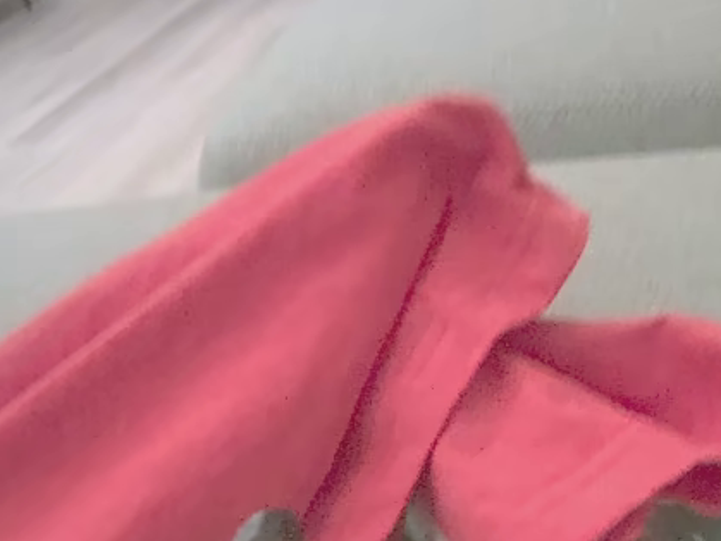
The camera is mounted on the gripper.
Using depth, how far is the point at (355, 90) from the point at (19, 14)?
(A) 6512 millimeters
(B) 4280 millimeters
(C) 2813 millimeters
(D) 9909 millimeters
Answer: C
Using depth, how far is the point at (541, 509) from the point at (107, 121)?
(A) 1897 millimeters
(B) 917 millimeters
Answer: A
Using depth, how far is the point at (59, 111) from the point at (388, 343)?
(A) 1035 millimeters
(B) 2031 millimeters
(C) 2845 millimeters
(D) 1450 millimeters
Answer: B
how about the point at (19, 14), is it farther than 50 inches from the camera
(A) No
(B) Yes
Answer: B
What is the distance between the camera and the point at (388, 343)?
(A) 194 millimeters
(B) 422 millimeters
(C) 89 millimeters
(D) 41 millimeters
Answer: A
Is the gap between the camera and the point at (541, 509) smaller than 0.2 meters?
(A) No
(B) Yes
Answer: B
